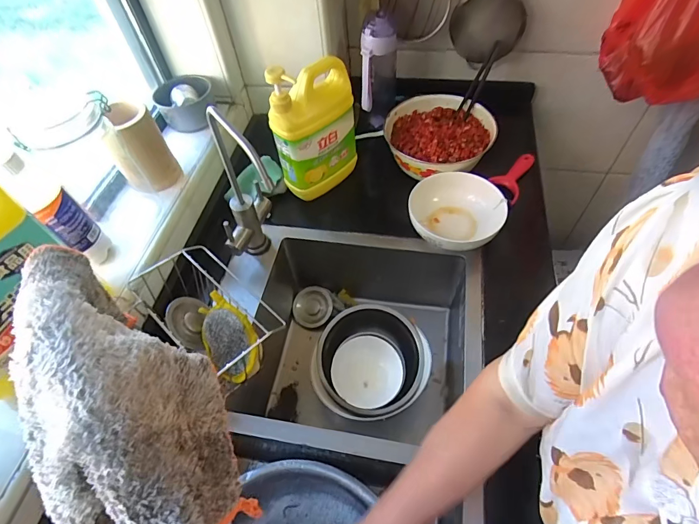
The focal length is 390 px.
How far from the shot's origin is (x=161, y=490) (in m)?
0.206

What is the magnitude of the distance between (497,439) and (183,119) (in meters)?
0.712

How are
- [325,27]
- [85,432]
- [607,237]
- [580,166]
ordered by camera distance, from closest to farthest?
[85,432], [607,237], [325,27], [580,166]

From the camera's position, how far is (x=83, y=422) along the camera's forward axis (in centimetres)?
19.6

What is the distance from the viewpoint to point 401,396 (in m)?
0.656

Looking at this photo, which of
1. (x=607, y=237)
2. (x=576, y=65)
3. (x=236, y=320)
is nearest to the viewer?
(x=607, y=237)

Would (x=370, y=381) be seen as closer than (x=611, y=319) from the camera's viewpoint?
No

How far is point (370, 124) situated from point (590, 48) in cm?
47.1

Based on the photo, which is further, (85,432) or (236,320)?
(236,320)

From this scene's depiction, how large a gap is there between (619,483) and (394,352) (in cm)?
41.0

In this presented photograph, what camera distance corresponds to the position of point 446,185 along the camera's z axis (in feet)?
2.229

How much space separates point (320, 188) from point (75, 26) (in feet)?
1.662

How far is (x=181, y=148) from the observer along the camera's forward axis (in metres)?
0.743

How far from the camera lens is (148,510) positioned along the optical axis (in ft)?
0.668

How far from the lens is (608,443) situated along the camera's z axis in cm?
27.5

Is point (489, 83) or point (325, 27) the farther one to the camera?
point (489, 83)

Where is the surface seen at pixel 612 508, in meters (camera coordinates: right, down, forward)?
(0.188, 0.175, 0.281)

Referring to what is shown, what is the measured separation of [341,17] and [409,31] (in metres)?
0.146

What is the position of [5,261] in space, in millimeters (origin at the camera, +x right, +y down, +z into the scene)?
(-339, -1, 384)

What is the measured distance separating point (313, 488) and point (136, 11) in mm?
857

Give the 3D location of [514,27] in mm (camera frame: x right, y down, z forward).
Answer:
(317, -449, 755)

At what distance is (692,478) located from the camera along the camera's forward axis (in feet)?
0.709

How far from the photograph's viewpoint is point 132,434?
0.674 ft
